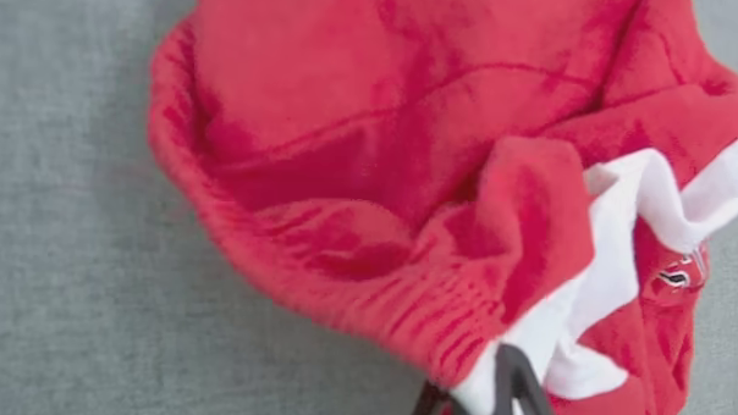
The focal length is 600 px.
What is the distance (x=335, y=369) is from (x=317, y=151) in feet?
0.181

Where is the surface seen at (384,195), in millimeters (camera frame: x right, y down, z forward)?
(4, -3, 146)

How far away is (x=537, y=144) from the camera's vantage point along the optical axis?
0.414 ft

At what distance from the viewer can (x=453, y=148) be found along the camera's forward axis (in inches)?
5.66

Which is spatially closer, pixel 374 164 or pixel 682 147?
pixel 374 164

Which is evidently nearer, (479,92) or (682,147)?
(479,92)

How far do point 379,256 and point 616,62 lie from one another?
4.00 inches

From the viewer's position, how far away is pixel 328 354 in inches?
6.06

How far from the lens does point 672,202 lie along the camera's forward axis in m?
0.160

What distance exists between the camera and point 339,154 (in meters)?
0.144

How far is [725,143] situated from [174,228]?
15.5 cm

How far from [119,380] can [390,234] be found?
6.4 centimetres

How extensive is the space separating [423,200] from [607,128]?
61 mm

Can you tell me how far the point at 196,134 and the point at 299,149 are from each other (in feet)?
0.071

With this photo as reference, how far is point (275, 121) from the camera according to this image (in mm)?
140

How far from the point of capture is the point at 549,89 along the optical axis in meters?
0.161

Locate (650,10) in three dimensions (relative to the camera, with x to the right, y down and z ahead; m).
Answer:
(0.083, -0.059, 0.177)

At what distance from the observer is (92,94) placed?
14.2 cm

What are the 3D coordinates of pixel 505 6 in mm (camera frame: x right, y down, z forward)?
(33, -48, 150)

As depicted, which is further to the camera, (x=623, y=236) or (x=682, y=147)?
(x=682, y=147)

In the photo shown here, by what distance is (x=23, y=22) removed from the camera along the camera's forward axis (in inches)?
5.48
